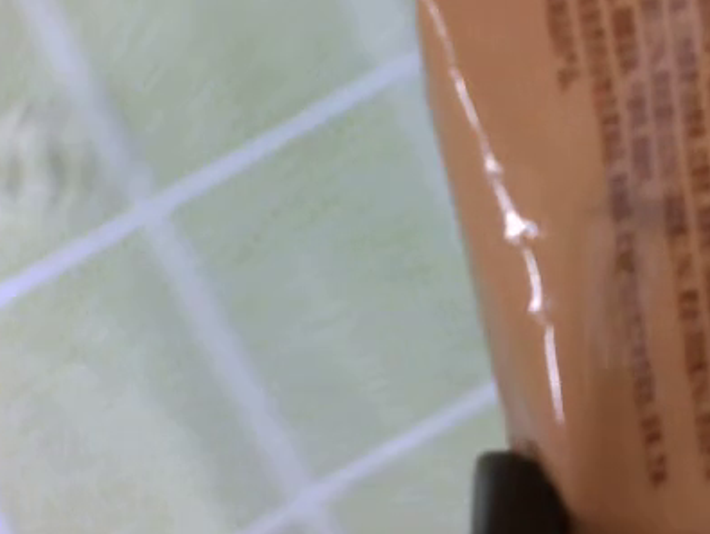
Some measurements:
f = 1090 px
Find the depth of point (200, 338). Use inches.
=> 6.2 in.
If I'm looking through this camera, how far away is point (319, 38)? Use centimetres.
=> Depth: 15.1 cm.
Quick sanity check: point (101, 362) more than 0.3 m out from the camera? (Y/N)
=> N
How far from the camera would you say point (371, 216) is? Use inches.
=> Point (371, 216) sits about 6.2 in away.
